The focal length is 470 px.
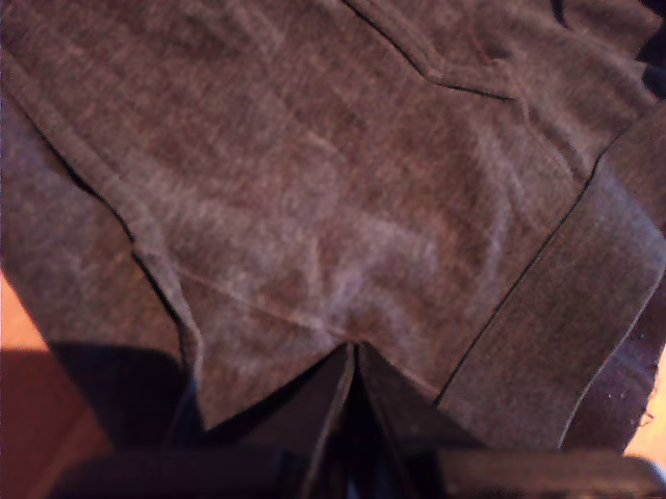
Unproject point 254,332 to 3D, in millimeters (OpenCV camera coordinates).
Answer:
(-24, 19, 123)

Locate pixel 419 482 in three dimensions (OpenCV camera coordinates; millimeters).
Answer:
(10, 31, 66)

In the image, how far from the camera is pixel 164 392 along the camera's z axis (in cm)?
11.7

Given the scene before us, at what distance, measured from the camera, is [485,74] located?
0.521 ft

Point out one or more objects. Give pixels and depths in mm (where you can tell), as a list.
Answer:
- fabric (311, 208)
- point (354, 353): 123 mm

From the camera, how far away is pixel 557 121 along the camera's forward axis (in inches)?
6.57

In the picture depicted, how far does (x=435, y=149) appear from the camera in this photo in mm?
150

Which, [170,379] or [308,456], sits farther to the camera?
[170,379]

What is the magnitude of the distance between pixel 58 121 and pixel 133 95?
0.062ft

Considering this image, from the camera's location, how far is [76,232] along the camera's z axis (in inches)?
4.46

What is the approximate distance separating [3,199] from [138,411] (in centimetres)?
5.9

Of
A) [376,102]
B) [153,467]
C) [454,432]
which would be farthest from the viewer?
[376,102]

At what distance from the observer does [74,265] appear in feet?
0.37

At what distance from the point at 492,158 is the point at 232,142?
8.3 centimetres

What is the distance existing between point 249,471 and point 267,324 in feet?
0.23

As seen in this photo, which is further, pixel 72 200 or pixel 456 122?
pixel 456 122

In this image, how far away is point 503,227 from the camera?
154 millimetres

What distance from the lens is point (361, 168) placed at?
142 millimetres
